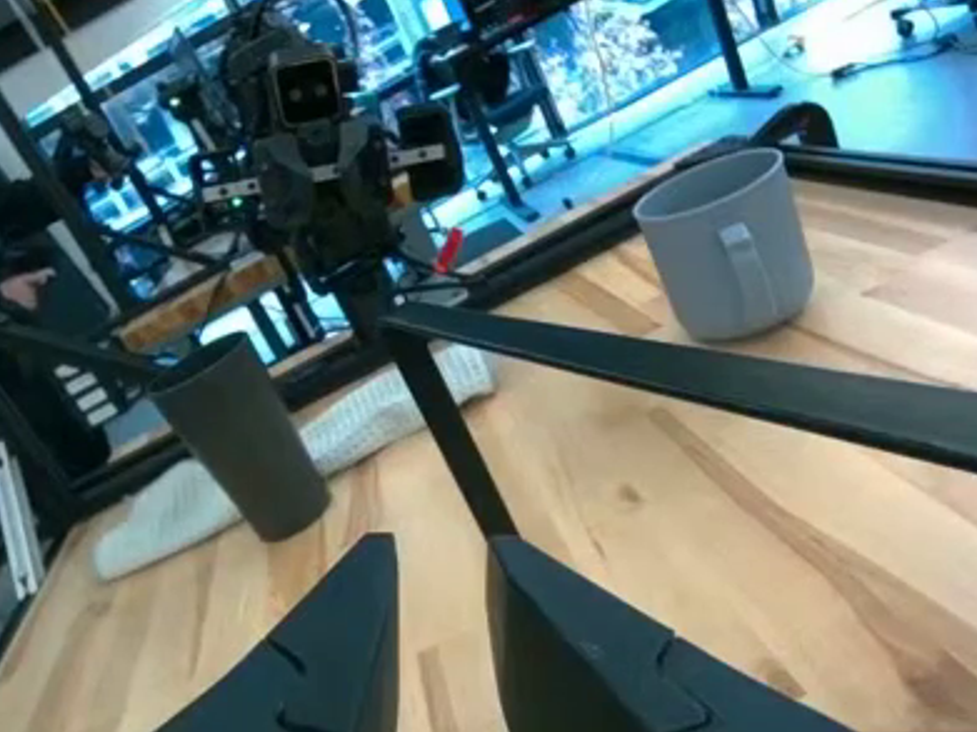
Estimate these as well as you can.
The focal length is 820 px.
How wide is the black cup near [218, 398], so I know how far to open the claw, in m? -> roughly 0.060 metres
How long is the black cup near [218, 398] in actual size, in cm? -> roughly 13.9 centimetres
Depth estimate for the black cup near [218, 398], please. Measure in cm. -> roughly 50.4 centimetres
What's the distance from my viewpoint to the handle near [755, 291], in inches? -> roughly 18.1 inches
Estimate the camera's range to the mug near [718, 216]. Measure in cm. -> roughly 44.6 centimetres
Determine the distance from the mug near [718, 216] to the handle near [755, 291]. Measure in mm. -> roughly 49 millimetres
